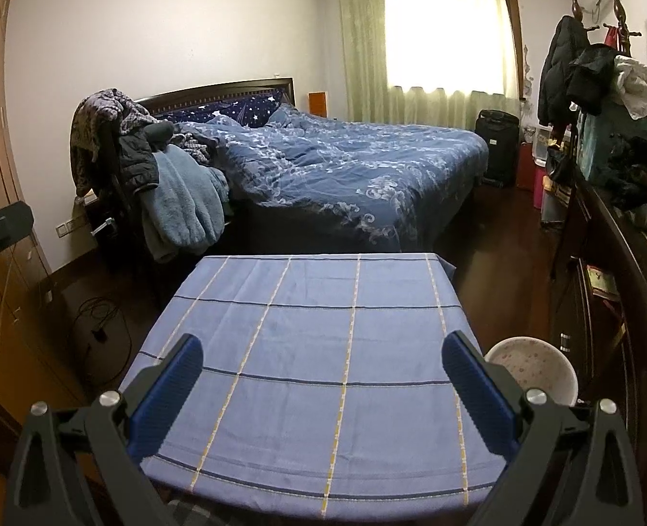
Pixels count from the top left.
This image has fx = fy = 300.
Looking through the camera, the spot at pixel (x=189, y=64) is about 6 feet away.
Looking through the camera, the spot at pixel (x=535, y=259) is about 5 feet away.
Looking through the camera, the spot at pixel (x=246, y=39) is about 7 feet away.
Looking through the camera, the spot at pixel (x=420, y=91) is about 9 feet away.
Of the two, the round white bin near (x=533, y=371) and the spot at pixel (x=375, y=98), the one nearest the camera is the round white bin near (x=533, y=371).
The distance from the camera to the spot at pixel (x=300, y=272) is 2 feet.
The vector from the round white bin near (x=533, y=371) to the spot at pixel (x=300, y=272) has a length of 2 feet.
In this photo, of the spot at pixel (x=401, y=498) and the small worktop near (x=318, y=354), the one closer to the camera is the spot at pixel (x=401, y=498).
